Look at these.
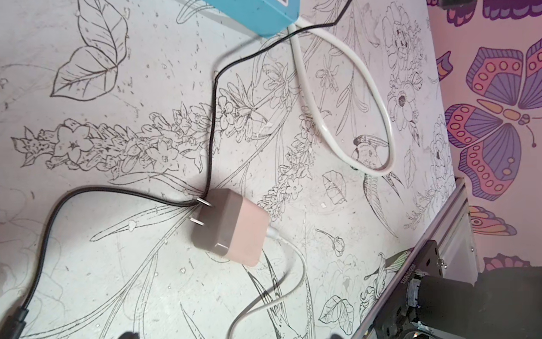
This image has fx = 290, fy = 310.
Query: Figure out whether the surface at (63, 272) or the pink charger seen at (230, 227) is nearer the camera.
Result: The surface at (63, 272)
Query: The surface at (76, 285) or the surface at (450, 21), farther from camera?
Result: The surface at (450, 21)
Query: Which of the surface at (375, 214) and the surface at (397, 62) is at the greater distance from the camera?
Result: The surface at (397, 62)
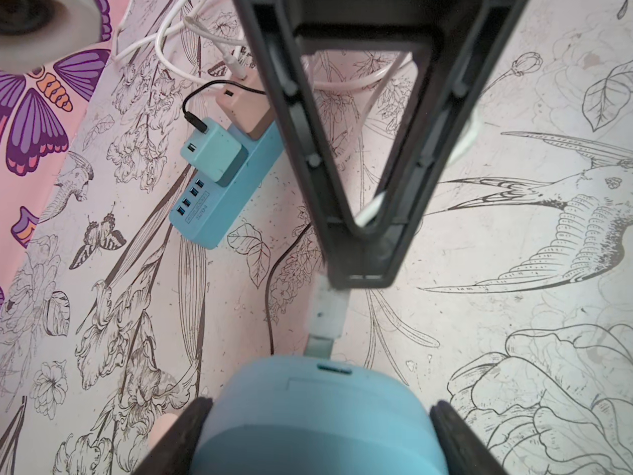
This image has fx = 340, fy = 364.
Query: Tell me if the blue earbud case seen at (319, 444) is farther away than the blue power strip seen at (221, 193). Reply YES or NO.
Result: NO
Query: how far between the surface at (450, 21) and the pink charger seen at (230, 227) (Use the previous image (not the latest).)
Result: Around 0.580 m
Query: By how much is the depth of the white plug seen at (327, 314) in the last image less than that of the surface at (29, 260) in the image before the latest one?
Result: 0.040 m
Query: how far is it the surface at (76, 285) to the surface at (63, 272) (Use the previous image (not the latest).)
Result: Around 0.010 m
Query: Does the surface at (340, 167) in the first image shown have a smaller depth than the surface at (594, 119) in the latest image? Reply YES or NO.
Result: NO
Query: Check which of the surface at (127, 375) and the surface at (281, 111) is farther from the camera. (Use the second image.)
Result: The surface at (127, 375)
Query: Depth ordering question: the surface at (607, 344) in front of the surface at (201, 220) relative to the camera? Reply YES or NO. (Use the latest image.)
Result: YES
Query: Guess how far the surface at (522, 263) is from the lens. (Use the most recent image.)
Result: Around 0.228 m
